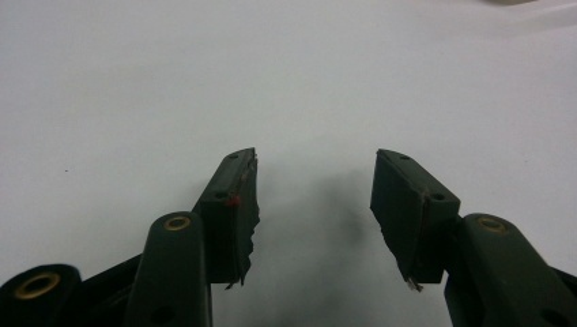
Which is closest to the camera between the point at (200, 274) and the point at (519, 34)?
The point at (200, 274)

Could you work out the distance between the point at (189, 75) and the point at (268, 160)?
Approx. 6.9 centimetres

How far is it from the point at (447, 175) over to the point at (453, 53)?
Approx. 8.4 centimetres

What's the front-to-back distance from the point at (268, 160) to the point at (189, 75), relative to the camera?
Approx. 2.8 centimetres

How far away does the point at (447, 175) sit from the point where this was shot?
Approx. 12.7 centimetres

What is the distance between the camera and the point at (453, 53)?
Approx. 16.9 centimetres

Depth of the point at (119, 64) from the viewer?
Approx. 16.2 centimetres

